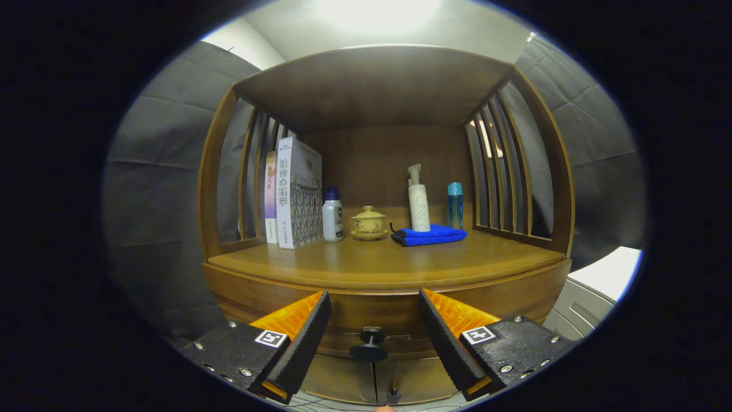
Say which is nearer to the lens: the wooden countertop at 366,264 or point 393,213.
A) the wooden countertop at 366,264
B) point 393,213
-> A)
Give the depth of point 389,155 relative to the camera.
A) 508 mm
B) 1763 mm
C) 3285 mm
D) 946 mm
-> A)
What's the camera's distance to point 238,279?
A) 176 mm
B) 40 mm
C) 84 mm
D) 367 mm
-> A)
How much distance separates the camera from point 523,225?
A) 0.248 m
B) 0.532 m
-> A)
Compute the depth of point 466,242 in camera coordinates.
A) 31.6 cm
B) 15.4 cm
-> A)
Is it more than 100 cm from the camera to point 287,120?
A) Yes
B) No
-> B)
